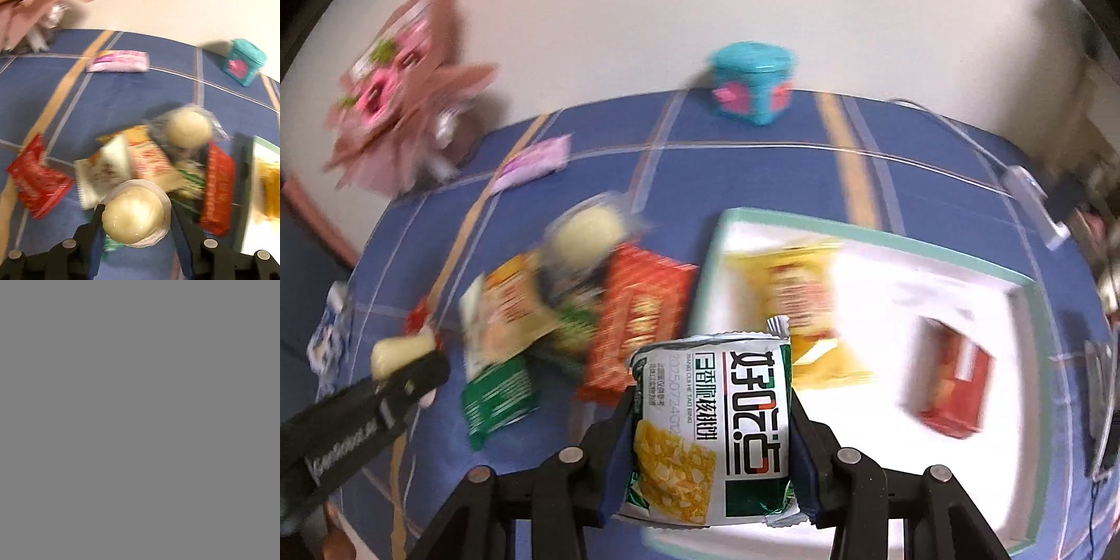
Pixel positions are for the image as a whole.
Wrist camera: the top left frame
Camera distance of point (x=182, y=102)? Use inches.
11.9

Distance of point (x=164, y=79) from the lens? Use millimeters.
328

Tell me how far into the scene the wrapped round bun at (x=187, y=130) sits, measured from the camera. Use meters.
0.224

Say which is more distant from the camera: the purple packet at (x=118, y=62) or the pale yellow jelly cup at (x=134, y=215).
purple packet

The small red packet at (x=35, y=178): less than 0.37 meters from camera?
yes

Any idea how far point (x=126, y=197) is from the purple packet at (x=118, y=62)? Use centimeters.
26.6

